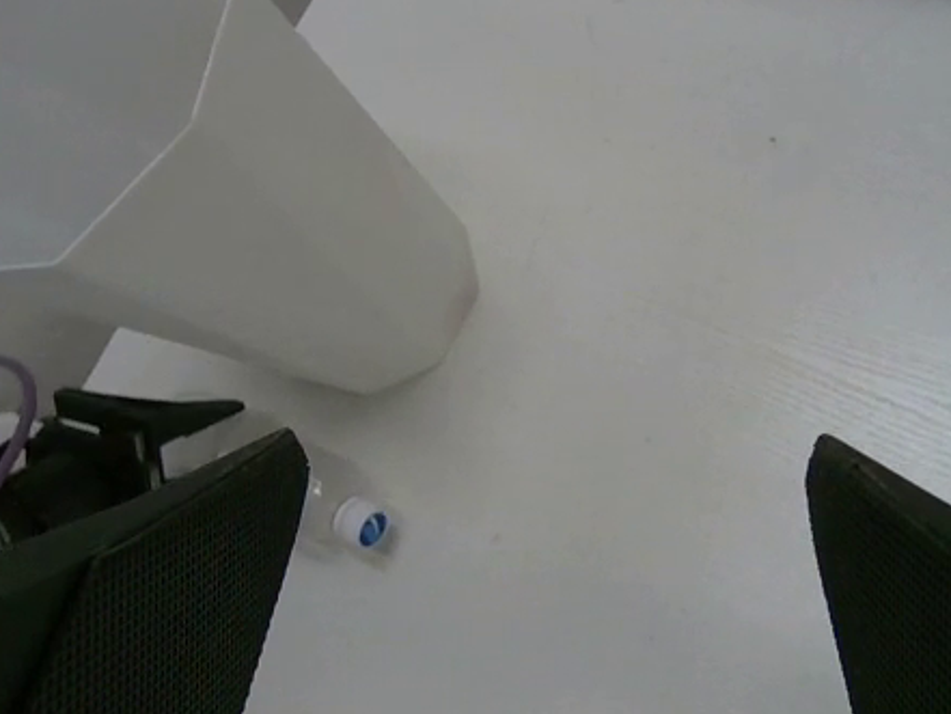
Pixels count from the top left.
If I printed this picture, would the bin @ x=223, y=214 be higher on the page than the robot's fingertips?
yes

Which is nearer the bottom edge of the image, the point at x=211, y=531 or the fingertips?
the point at x=211, y=531

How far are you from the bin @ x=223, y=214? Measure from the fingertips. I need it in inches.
12.5

